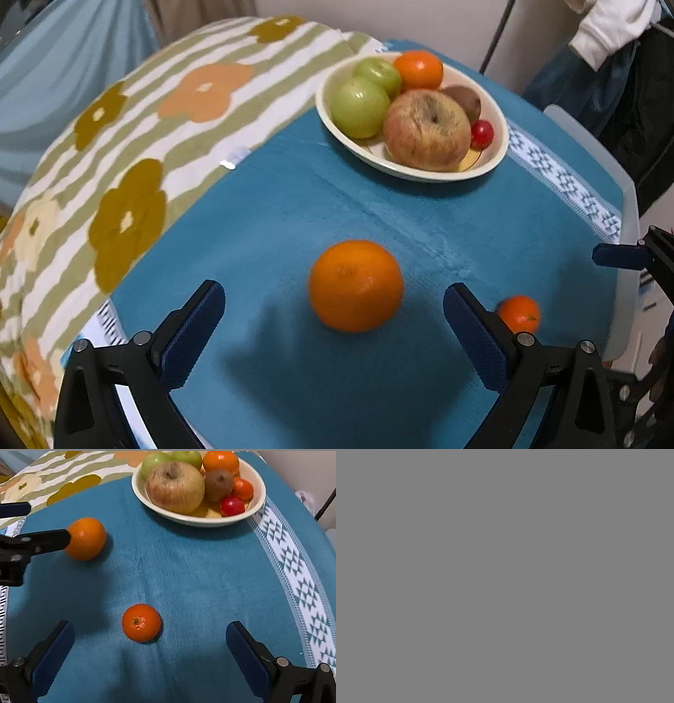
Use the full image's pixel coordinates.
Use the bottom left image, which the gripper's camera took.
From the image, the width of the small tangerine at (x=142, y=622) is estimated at 4 cm.
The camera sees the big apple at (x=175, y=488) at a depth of 18 cm.
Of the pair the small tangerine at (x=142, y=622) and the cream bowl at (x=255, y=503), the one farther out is the cream bowl.
